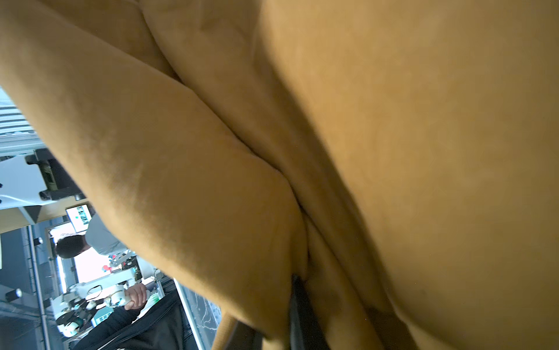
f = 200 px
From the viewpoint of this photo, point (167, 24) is 96 mm away.
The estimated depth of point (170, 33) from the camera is 95 mm.
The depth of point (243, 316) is 68 mm.
